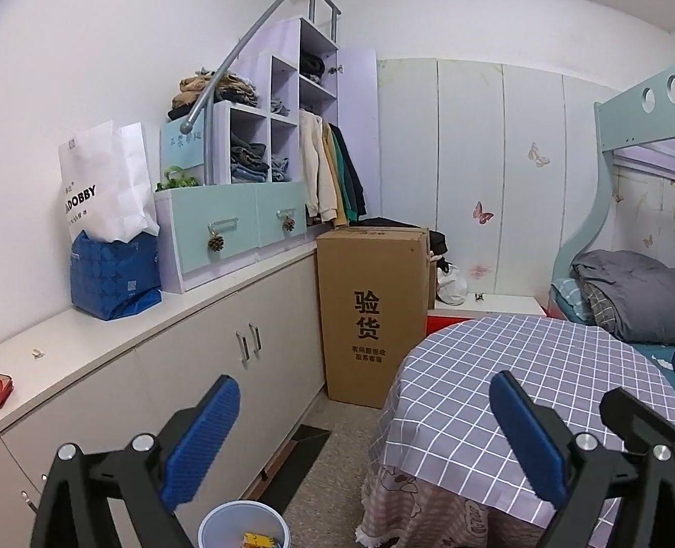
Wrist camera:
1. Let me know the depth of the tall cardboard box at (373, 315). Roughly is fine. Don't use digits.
one hundred twenty-nine centimetres
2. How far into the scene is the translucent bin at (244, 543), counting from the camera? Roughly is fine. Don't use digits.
sixty-three centimetres
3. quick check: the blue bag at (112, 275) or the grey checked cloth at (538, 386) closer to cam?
the grey checked cloth
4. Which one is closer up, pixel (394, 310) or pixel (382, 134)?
pixel (394, 310)
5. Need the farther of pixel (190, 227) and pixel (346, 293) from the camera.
pixel (346, 293)
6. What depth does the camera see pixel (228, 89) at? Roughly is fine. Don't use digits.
ninety centimetres
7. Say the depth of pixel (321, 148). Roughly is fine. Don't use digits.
one hundred thirty-nine centimetres
